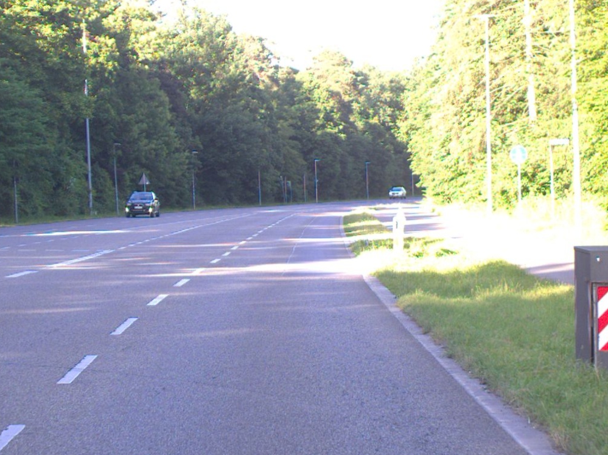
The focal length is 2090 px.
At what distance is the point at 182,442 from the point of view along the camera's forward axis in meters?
13.0

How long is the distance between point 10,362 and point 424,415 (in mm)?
5519

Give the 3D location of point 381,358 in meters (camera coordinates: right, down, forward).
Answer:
(0.74, 1.25, 19.94)

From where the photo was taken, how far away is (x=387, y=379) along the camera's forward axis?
57.8 ft

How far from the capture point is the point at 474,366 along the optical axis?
18710 mm

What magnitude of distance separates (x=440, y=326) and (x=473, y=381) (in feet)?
20.6

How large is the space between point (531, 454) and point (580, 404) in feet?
6.05

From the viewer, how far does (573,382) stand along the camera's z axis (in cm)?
1579

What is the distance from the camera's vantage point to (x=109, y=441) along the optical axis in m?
13.0

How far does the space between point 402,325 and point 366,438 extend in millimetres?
11718

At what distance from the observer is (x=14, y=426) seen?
13805mm

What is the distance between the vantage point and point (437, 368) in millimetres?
18806

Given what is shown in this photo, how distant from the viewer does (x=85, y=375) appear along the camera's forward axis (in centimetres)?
1757

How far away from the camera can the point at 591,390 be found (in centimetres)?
1522

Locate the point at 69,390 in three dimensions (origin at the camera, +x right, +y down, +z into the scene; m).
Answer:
(-1.85, 1.28, 16.37)

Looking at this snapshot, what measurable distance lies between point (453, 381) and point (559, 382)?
1.76 m

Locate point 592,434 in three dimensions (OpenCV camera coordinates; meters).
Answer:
(1.76, 1.26, 12.79)
